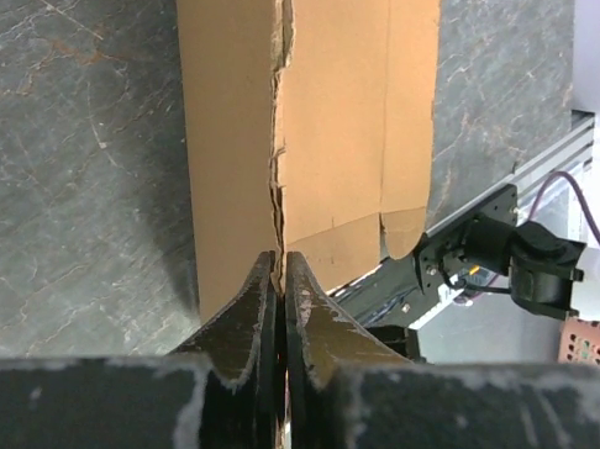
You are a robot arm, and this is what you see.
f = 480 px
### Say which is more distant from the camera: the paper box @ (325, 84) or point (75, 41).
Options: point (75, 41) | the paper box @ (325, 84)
the paper box @ (325, 84)

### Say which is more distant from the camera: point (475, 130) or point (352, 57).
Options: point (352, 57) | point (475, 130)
point (475, 130)

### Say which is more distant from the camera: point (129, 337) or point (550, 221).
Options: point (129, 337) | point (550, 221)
point (550, 221)

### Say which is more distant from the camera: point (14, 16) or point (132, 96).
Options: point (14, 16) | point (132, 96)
point (132, 96)

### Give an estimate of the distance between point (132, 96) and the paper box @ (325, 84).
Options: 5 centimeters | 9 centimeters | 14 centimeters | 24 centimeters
14 centimeters

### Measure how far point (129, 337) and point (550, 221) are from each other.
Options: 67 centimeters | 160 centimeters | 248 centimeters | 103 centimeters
67 centimeters

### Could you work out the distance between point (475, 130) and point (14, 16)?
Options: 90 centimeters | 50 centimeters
50 centimeters

